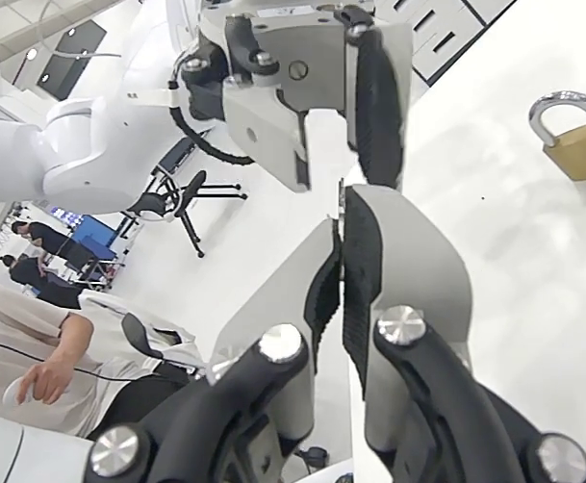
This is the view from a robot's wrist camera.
Question: Is the spot at pixel (495, 478) or is the spot at pixel (28, 26) the farther one from the camera?
Answer: spot at pixel (28, 26)

Question: Which one's further back, the spot at pixel (478, 257) or the spot at pixel (87, 26)?
Answer: spot at pixel (87, 26)

Question: How far apart, point to point, are the spot at pixel (478, 257) and the spot at pixel (495, 478)? In millimetres, please.
Answer: 255

Question: the spot at pixel (444, 87) vs the spot at pixel (256, 12), which is further away
Answer: spot at pixel (444, 87)

Question: Need depth of the spot at pixel (500, 23) from the camera. In millimetres, please.
Answer: 447

Question: Estimate, in the real 3D scene, the distance from the spot at pixel (87, 26) to the spot at pixel (28, 26). In millimetres, please.
Answer: 655

Question: How far apart, point to point, are the spot at pixel (256, 12) and the spot at pixel (500, 23)? In millimetres, please.
Answer: 362

